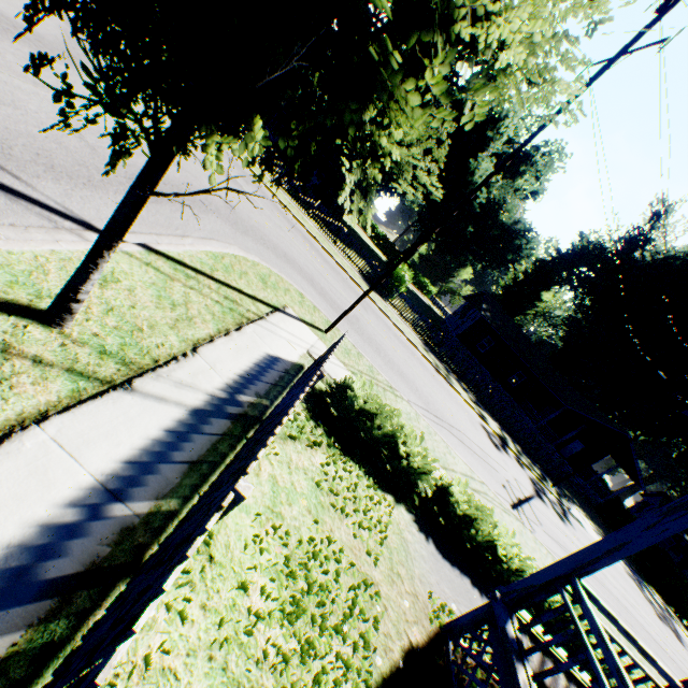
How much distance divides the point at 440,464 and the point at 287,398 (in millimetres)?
6137

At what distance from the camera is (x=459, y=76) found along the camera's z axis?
10.00 ft

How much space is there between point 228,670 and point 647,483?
104 m

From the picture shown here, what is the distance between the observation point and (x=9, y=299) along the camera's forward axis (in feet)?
11.3

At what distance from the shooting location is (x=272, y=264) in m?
10.5

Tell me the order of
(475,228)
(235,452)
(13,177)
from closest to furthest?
(235,452) < (13,177) < (475,228)

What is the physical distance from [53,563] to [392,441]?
17.3 feet

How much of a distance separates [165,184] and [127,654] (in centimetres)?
918

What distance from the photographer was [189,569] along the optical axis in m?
3.10

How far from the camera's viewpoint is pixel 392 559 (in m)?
5.33

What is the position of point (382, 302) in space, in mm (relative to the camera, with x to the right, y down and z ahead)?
(2342, -2540, 21109)

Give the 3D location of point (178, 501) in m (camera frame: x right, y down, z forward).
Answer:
(-1.60, 1.52, 3.33)

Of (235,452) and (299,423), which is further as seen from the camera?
(299,423)

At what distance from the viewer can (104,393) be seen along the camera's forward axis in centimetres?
352

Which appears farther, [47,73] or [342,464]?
[47,73]

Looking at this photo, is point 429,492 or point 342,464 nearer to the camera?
point 342,464

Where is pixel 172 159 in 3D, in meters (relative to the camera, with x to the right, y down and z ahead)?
(-1.50, -1.61, 3.00)

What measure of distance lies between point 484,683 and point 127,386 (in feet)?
18.1

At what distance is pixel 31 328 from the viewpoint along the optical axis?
3400 mm

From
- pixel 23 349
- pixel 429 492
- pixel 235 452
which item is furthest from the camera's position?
pixel 429 492

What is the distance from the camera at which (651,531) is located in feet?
13.4

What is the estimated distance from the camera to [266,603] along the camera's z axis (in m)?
3.40

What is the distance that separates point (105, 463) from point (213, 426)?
133 cm
